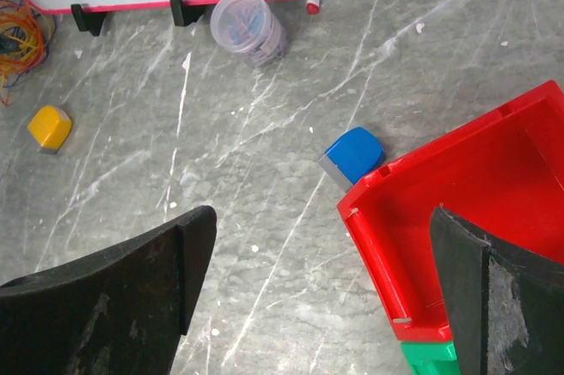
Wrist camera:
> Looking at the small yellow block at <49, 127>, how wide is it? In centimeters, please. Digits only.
4.7
